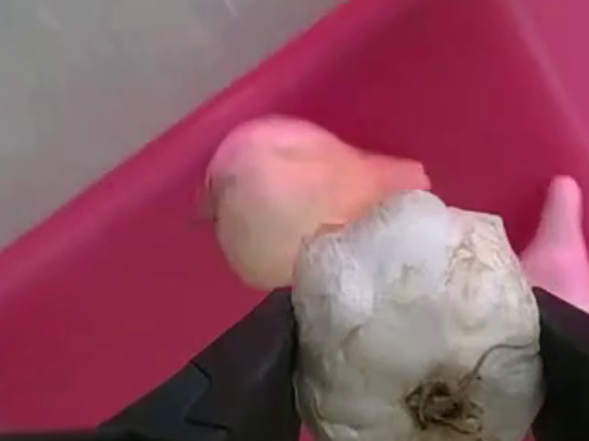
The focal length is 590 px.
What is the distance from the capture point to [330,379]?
89 mm

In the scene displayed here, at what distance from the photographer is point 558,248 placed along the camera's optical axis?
0.16m

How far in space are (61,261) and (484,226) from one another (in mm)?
166

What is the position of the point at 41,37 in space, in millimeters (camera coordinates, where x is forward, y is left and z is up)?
(190, 77, 56)

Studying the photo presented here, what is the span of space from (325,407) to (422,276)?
25 millimetres

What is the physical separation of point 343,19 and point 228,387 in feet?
0.45

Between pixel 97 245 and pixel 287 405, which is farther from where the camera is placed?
pixel 97 245

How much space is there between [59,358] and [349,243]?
170 millimetres

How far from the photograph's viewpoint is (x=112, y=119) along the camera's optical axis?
19.6 centimetres

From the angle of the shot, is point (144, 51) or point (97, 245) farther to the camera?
point (97, 245)

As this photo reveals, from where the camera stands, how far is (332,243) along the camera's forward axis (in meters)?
0.10

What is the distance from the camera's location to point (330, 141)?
0.16 m

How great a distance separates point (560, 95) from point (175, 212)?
13.0 cm

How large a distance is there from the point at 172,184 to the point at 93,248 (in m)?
0.04

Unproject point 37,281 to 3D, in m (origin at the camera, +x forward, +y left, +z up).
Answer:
(0.219, 0.089, -0.021)

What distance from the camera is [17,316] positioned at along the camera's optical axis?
8.85 inches

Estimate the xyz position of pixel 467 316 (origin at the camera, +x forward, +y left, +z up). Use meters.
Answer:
(0.086, -0.026, -0.014)

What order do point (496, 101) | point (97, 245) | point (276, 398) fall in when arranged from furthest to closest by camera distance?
1. point (97, 245)
2. point (496, 101)
3. point (276, 398)

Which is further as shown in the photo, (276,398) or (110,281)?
(110,281)

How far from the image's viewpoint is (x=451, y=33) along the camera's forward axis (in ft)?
0.57

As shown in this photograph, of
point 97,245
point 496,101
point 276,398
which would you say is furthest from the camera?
point 97,245

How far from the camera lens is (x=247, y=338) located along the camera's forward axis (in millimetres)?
83

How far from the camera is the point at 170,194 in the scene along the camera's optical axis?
20.2 cm
